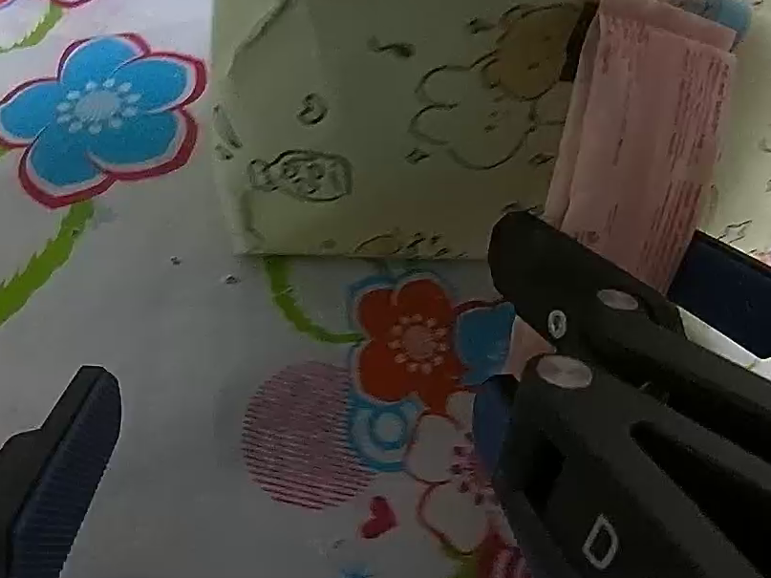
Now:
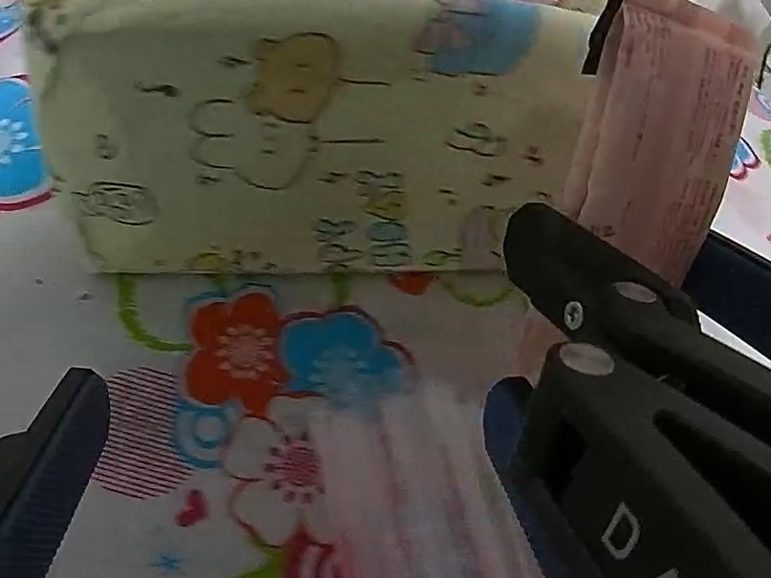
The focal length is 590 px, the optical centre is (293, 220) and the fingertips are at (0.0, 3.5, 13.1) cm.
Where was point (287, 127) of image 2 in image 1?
[512, 103]
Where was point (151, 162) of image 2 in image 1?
[360, 131]
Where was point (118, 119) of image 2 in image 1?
[335, 79]
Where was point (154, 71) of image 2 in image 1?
[393, 26]
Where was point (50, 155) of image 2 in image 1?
[232, 116]
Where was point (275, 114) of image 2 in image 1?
[506, 88]
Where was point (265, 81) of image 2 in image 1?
[505, 51]
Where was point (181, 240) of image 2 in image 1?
[363, 220]
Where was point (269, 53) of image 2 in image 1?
[517, 22]
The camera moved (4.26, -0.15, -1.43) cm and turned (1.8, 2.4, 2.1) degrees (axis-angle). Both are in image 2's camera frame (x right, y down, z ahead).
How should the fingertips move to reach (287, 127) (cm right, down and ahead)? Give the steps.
Match in image 1: (512, 103)
Lens distortion: large, but it mostly cancels out here
Without the rotation = (512, 103) rotated by (-1.8, -2.4, -2.1) degrees = (479, 116)
Disparity in x = 479 - 287 = 192 px
Pixels from centre = 479 - 293 = 186 px
Depth = (focal length × move right - pixels from centre × move ahead) / disparity = (590 × 4.26 - 186 × (-1.43)) / 192 = (2513.4 - (-265.98)) / 192 = 2779.38 / 192 = 14.5 cm
Right of the camera = (x - centre x) × depth / focal length = (287 - 293) × 14.5 / 590 = -0.1 cm
Down from the camera = (y - centre y) × depth / focal length = (127 - 220) × 14.5 / 590 = -2.3 cm
From the fingertips = (right, down, depth) - fingertips = (-0.1, -2.3, 14.5) - (0.0, 3.5, 13.1) = (-0.1, -5.8, 1.4) cm
Between the fingers? no
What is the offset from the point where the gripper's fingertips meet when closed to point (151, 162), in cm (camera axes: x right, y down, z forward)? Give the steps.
Match in image 1: (360, 131)
Lens distortion: small
Without the rotation = (360, 131) rotated by (-1.8, -2.4, -2.1) degrees = (332, 148)
Disparity in x = 332 - 151 = 181 px
Pixels from centre = 332 - 293 = 39 px
Depth = (focal length × move right - pixels from centre × move ahead) / disparity = (590 × 4.26 - 39 × (-1.43)) / 181 = (2513.4 - (-55.77)) / 181 = 2569.17 / 181 = 14.2 cm
Right of the camera = (x - centre x) × depth / focal length = (151 - 293) × 14.2 / 590 = -3.4 cm
Down from the camera = (y - centre y) × depth / focal length = (162 - 220) × 14.2 / 590 = -1.4 cm
From the fingertips = (right, down, depth) - fingertips = (-3.4, -1.4, 14.2) - (0.0, 3.5, 13.1) = (-3.4, -4.9, 1.1) cm
Between the fingers? no
